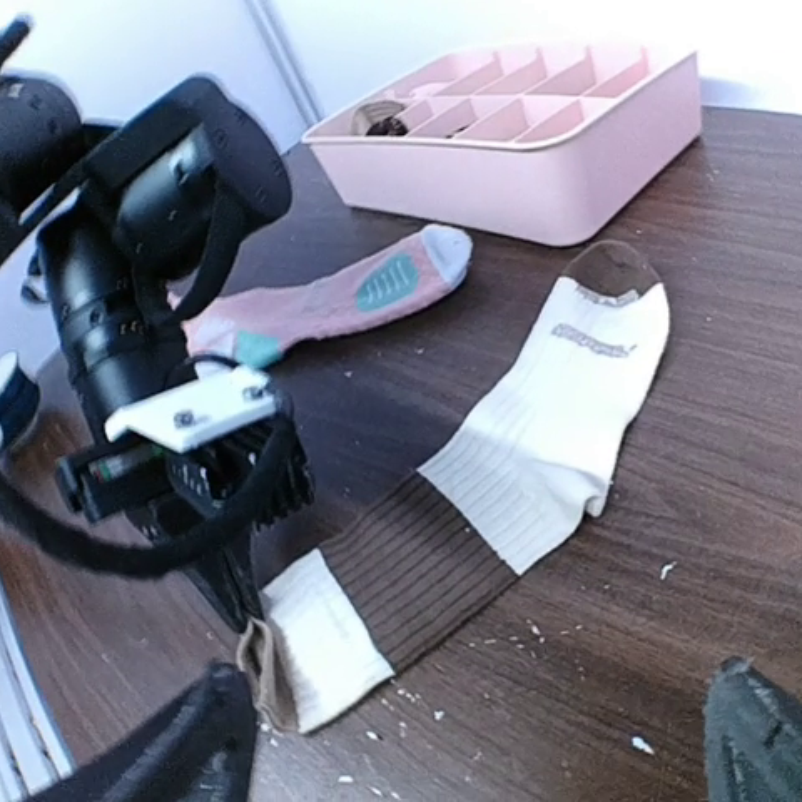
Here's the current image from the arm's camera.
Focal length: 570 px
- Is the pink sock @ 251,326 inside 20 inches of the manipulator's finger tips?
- yes
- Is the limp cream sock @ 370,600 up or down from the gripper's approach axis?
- down
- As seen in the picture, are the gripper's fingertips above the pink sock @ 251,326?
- no
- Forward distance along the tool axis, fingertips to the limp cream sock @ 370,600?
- 4.6 inches
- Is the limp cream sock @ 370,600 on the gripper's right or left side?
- left
